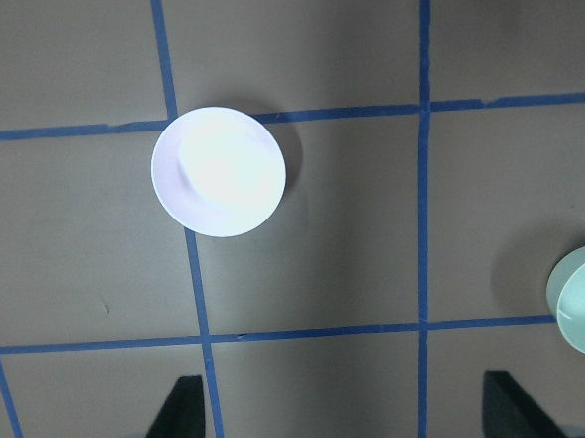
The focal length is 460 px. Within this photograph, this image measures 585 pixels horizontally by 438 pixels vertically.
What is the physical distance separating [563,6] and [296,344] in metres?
0.41

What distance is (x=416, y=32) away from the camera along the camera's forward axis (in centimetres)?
40.4

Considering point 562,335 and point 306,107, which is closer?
point 306,107

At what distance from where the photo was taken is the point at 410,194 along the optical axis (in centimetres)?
44.3

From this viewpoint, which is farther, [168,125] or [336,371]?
[336,371]

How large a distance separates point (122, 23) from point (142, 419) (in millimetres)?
412

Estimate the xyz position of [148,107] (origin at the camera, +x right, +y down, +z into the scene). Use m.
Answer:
(-0.132, -0.103, 0.427)

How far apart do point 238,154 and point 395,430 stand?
353 mm

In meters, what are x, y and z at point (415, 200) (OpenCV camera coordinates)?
(0.120, -0.018, 0.445)

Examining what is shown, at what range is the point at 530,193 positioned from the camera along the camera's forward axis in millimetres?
442

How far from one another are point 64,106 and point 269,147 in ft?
0.63

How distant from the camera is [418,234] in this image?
1.491 feet

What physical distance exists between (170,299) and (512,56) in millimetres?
402

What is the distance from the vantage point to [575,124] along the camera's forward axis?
1.389 feet

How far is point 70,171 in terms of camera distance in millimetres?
444

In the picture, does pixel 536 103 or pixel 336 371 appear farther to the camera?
pixel 336 371

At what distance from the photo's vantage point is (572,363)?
0.49 m

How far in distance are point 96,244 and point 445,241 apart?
1.145 ft

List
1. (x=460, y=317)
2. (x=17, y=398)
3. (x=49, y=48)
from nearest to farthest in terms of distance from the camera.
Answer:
(x=49, y=48), (x=460, y=317), (x=17, y=398)

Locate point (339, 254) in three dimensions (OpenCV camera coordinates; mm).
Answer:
(47, 36, 461)

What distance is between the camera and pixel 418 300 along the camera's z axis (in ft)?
1.55

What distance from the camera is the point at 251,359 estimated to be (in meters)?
0.49

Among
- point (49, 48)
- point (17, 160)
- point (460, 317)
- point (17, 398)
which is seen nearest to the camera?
point (49, 48)
